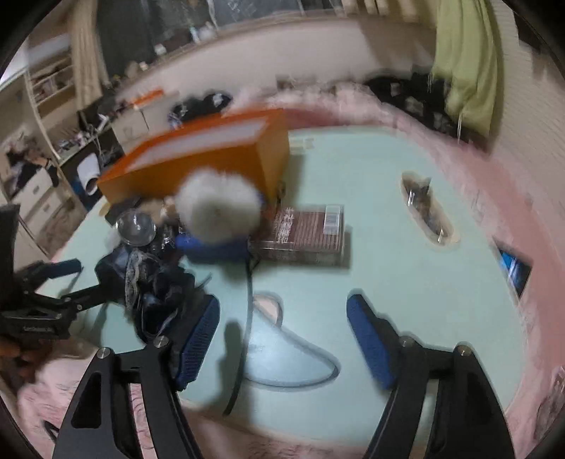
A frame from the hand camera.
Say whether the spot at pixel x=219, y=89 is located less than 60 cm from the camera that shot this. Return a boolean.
false
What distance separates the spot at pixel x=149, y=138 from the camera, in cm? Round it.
28 cm
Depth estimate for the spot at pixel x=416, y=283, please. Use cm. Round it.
12 cm
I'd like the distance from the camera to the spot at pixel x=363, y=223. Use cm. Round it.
17 cm
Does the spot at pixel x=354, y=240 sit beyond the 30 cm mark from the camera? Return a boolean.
false
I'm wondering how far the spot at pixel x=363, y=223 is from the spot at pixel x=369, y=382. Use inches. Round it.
5 in
